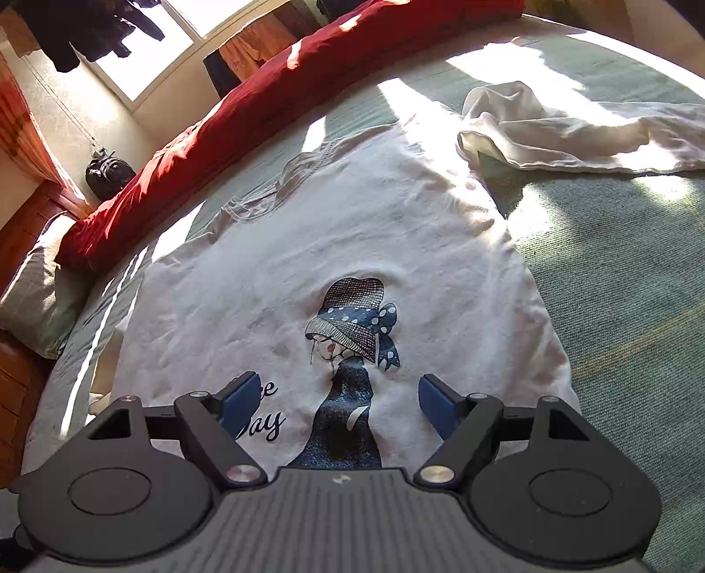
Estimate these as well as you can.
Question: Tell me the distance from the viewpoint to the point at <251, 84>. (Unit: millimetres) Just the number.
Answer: 695

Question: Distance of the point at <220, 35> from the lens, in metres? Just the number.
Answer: 1.578

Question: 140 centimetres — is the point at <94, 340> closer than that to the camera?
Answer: yes

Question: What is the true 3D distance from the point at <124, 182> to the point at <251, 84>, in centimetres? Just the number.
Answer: 135.5

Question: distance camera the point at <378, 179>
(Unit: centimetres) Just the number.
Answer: 28.8

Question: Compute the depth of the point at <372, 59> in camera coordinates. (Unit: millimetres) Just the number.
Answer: 565

